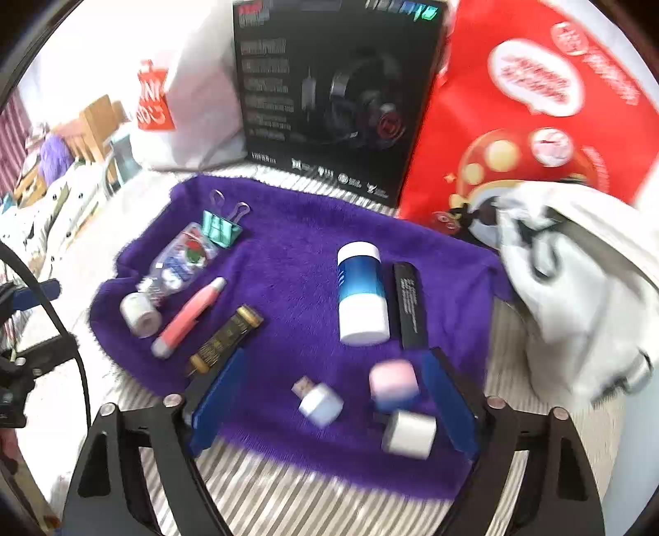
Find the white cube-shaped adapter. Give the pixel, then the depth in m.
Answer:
(408, 432), 0.137 m

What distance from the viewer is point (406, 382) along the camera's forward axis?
161mm

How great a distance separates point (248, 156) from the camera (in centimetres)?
30.7

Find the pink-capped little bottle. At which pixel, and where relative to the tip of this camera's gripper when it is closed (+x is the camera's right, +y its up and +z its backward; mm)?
(393,383), offset (39, -35, -32)

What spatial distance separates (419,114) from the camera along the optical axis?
0.179m

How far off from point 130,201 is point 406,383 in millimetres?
431

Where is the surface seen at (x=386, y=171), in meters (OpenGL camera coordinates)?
(0.055, 0.114, -0.245)

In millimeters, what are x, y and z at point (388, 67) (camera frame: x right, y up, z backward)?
(45, 178, -153)

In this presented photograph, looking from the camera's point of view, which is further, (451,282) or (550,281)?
(451,282)

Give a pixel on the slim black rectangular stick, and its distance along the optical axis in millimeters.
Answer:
(408, 305), 201 millimeters

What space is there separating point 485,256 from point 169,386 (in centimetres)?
28.6

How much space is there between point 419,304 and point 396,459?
126 mm

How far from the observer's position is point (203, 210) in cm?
24.9

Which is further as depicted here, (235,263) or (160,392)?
(235,263)

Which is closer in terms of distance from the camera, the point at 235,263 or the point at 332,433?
the point at 332,433

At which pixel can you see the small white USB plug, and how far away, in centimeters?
(319, 397), 15.2 centimeters

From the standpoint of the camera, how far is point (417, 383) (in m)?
0.164

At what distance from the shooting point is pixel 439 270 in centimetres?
22.1

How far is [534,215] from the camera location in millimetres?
131

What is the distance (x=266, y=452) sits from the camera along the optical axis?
0.140m

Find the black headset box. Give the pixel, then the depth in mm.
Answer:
[329,95], 197 mm
